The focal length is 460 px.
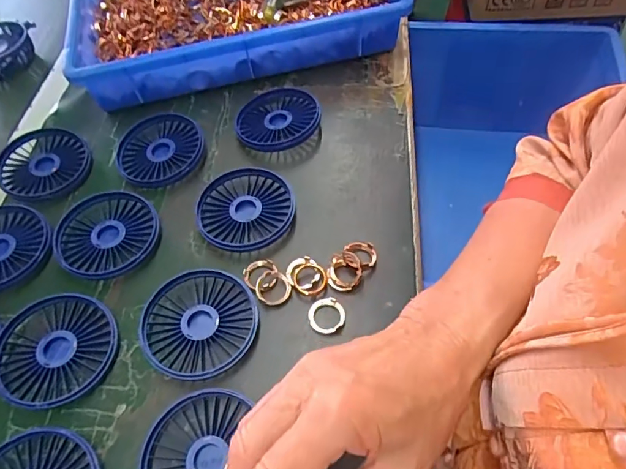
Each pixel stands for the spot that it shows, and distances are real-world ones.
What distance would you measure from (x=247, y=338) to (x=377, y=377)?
15.8cm

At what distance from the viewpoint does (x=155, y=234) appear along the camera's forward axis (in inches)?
16.05

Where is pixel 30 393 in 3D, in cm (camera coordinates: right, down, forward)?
(-20.7, 11.7, 33.7)

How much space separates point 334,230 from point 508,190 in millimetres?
150

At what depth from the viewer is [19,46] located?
0.607 metres

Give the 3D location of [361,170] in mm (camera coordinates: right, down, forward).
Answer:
(46, -61, 437)

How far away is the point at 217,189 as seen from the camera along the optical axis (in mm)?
426

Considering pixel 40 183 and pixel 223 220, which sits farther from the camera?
pixel 40 183

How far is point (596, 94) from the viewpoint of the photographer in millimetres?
313

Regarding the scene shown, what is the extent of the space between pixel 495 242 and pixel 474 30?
63.6 cm

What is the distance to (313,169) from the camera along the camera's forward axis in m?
0.448

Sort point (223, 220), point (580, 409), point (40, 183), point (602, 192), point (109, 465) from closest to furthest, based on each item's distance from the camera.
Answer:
point (580, 409)
point (602, 192)
point (109, 465)
point (223, 220)
point (40, 183)

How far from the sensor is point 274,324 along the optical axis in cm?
36.9

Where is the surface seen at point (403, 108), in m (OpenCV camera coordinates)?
(0.095, -0.132, 0.480)

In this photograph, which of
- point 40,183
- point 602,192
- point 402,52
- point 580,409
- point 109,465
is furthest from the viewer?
point 402,52

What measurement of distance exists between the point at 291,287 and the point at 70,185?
0.831ft

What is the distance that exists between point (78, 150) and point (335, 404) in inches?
15.96

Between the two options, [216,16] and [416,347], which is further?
[216,16]

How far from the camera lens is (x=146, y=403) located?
0.336 m

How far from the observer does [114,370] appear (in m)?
0.351

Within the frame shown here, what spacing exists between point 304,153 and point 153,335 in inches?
9.03

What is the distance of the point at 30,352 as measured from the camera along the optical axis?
13.79 inches

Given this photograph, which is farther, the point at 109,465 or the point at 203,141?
the point at 203,141
